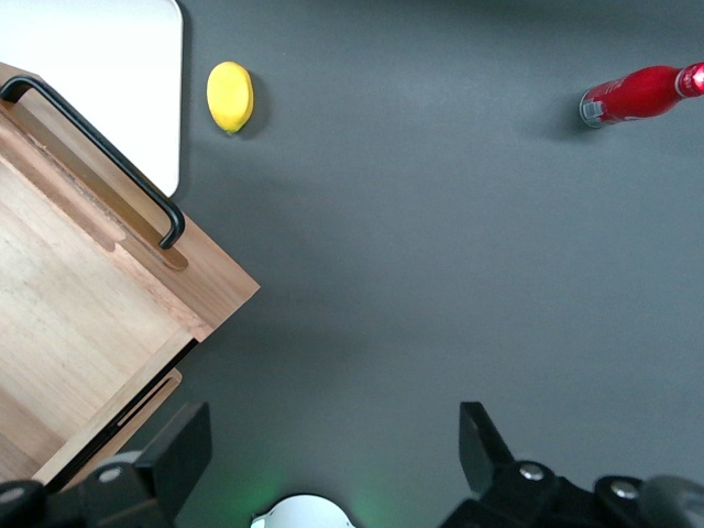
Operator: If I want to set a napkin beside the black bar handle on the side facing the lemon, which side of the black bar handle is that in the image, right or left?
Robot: right
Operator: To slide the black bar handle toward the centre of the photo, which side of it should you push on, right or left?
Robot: left
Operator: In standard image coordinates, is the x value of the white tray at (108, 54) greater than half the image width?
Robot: no
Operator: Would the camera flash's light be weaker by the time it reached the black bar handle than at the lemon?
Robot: no
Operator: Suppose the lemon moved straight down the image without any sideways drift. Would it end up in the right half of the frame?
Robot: no
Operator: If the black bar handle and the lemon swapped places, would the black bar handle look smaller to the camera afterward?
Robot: yes
